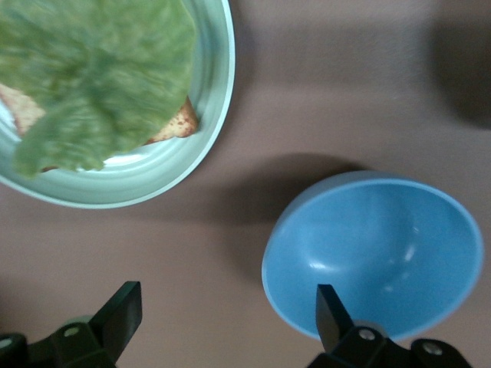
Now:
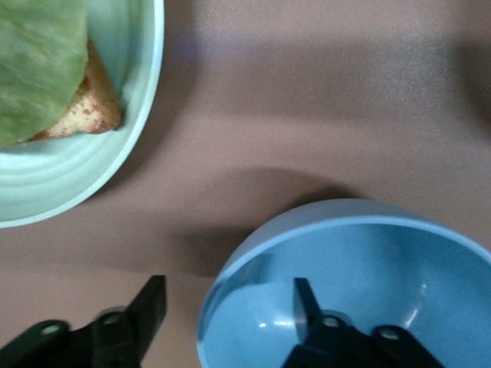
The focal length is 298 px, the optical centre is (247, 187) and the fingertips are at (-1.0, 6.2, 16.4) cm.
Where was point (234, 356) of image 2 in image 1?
[288, 288]
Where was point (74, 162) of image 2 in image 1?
[162, 158]
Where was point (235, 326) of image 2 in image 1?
[288, 268]
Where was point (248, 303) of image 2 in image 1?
[295, 250]
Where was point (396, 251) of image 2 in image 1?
[394, 206]
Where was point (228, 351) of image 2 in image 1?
[284, 285]
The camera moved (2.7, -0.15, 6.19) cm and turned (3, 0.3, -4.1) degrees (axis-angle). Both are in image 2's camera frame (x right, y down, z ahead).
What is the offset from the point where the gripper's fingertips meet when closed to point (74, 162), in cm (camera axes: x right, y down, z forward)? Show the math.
In image 1: (162, 158)
Lens distortion: small
With the camera's turn undone = (162, 158) rotated by (-3, -0.3, 4.1) degrees = (162, 168)
Disparity in x = 162 − 74 = 88 px
Pixels from centre = 162 − 247 = -85 px
Depth = (focal length × move right − pixels from centre × move ahead) / disparity = (298 × 2.7 − (-85) × 6.19) / 88 = (804.6 − (-526.15)) / 88 = 1330.75 / 88 = 15.1 cm
Right of the camera = (x − centre x) × depth / focal length = (74 − 247) × 15.1 / 298 = -8.8 cm
Down from the camera = (y − centre y) × depth / focal length = (162 − 187) × 15.1 / 298 = -1.3 cm
From the fingertips = (right, down, depth) − fingertips = (-8.8, -1.3, 15.1) − (-1.0, 6.2, 16.4) = (-7.8, -7.5, -1.3) cm
Between the fingers? no
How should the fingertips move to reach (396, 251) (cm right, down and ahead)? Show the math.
In image 1: (394, 206)
Lens distortion: small
With the camera's turn undone = (394, 206) rotated by (-3, -0.3, 4.1) degrees = (391, 232)
Disparity in y = 232 − 251 = -19 px
Pixels from centre = 232 − 187 = 45 px
Depth = (focal length × move down − pixels from centre × move ahead) / disparity = (298 × (-0.15) − 45 × 6.19) / (-19) = (-44.7 − 278.55) / (-19) = -323.25 / (-19) = 17.0 cm
Right of the camera = (x − centre x) × depth / focal length = (396 − 247) × 17.0 / 298 = 8.5 cm
Down from the camera = (y − centre y) × depth / focal length = (251 − 187) × 17.0 / 298 = 3.7 cm
From the fingertips = (right, down, depth) − fingertips = (8.5, 3.7, 17.0) − (-1.0, 6.2, 16.4) = (9.5, -2.5, 0.6) cm
Between the fingers? no
